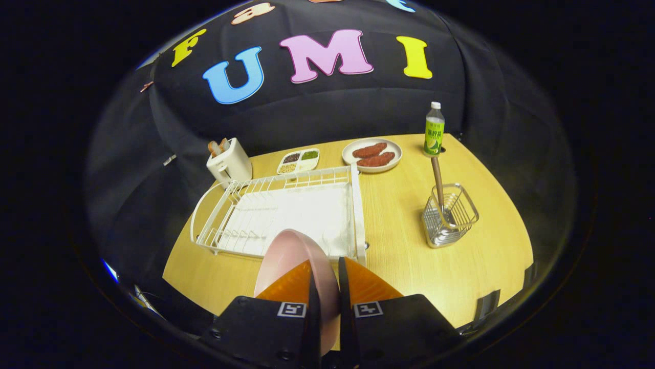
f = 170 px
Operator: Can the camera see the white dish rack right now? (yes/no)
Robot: yes
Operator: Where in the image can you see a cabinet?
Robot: No cabinet in view, so I can't say.
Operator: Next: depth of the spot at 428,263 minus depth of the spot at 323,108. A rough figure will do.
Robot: -39 cm
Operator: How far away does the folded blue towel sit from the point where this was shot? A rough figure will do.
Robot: I can't spot any folded blue towel.
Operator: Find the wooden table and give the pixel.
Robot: 398,245
